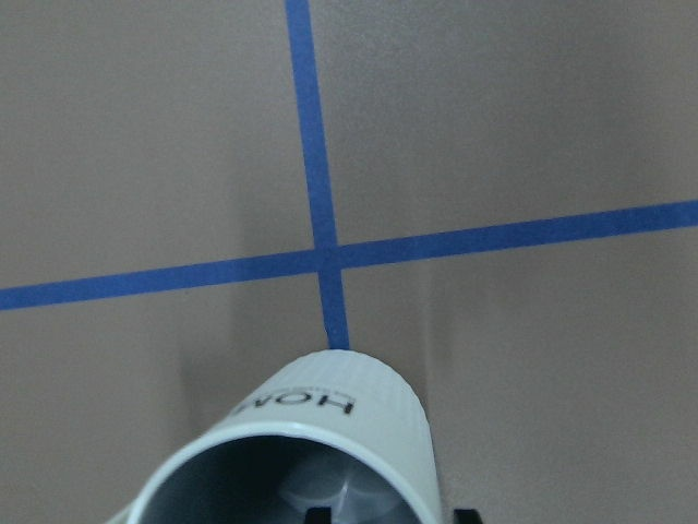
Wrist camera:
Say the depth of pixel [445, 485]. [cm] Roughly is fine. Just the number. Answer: 21
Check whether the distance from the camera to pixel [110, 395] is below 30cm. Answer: yes
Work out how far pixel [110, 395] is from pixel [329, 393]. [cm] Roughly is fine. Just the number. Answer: 14
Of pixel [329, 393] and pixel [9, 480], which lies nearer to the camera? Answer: pixel [329, 393]
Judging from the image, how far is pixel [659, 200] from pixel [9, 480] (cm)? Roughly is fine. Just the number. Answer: 32
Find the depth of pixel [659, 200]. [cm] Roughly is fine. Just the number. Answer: 20
